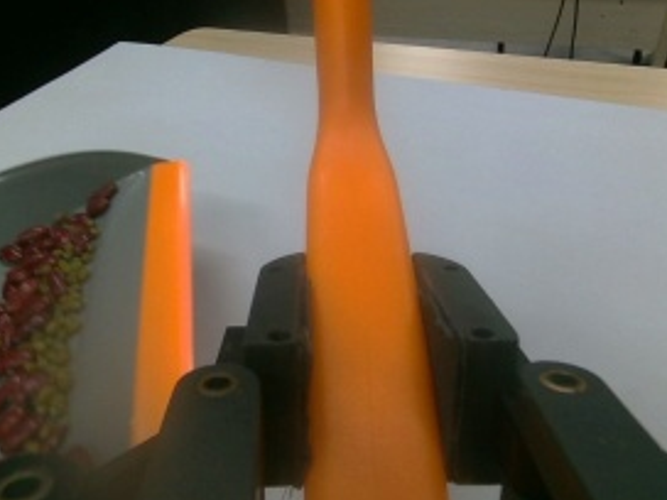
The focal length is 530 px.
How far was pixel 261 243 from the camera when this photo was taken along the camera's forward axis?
0.903 feet

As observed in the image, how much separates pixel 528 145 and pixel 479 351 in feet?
0.860

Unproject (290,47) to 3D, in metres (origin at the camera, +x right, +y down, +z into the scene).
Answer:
(-0.042, -0.195, 0.519)

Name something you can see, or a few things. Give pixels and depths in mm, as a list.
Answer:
- brush (359, 341): 89 mm

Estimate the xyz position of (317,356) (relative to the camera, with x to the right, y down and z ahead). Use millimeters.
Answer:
(-3, 18, 89)

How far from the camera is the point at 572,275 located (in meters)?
0.233

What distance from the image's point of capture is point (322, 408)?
0.269ft

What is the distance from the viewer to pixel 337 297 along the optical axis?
0.316 feet

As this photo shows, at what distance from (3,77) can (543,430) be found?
35.89 inches

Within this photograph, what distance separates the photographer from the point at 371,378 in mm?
84

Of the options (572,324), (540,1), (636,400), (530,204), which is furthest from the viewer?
(540,1)

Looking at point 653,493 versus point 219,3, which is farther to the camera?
point 219,3

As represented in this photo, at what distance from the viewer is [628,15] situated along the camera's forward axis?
1240mm

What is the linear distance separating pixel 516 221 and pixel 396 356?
0.195m

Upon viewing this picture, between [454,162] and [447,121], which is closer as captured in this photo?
[454,162]

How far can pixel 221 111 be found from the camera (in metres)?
0.395

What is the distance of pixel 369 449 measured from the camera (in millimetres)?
76
